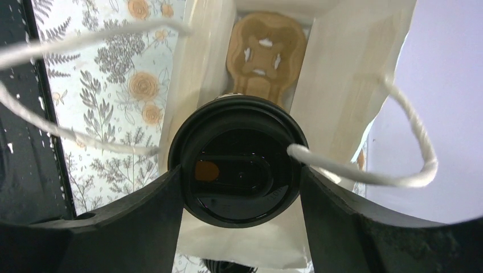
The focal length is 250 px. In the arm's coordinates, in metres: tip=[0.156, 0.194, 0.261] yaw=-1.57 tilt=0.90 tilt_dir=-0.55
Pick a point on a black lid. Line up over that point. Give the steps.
Black lid: pixel (240, 172)
Where the gripper would land: (242, 169)
Gap right in the image ≈ -0.005 m
Gap up in the image ≈ 0.000 m
Image right, in the arm's axes = (cos(yaw), sin(yaw)) = (cos(-1.57), sin(-1.57)) = (0.001, -1.000)
Image up, in the arm's axes = (-sin(yaw), cos(yaw)) = (1.000, 0.001)
Move = gap right · image right + gap up · image up = -0.005 · (0.001, -1.000) + 0.000 · (1.000, 0.001) = (0.000, 0.005) m
Goal = tip + move = (0.156, 0.194) + (0.000, 0.005) = (0.156, 0.199) m
Distance to move = √(0.000² + 0.005²) = 0.005 m
Already lined up (within 0.02 m)? 0.005 < 0.02, so yes
